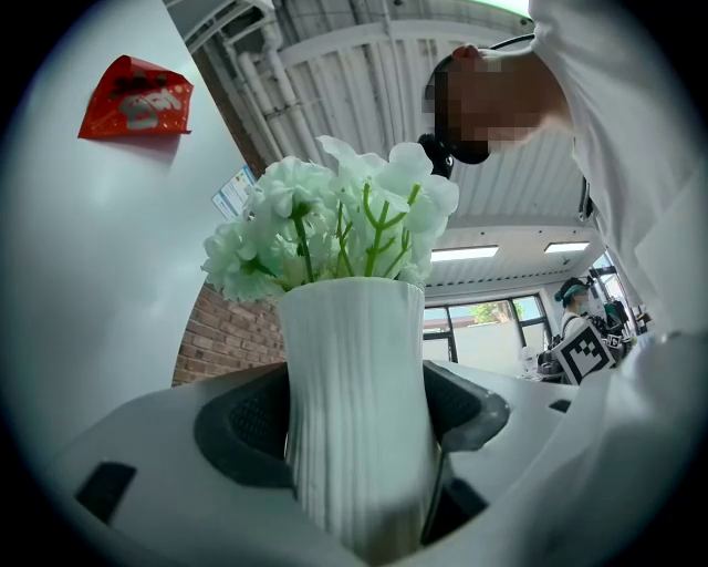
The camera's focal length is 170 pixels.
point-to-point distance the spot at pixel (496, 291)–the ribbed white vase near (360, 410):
170.2 inches
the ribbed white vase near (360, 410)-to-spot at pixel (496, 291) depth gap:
117.9 inches
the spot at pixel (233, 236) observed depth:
3.0 inches
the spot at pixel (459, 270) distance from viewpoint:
115.0 inches
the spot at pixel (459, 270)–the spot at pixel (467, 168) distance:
80.0 inches
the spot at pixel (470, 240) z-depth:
87.7 inches
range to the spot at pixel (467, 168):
53.3 inches
